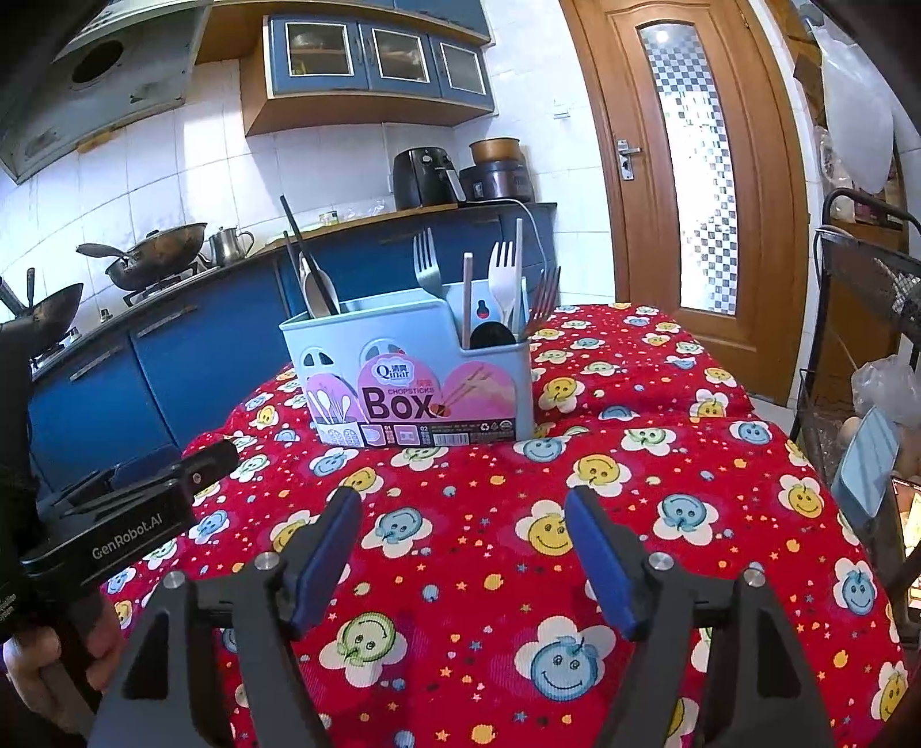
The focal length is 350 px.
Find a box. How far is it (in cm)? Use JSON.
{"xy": [385, 372], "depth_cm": 24.2}
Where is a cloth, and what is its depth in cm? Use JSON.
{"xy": [459, 614], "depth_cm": 13.7}
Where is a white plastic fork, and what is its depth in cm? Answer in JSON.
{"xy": [503, 260], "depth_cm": 25.6}
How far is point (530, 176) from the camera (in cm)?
140.2
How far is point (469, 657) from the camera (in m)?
0.117
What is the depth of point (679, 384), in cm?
27.0
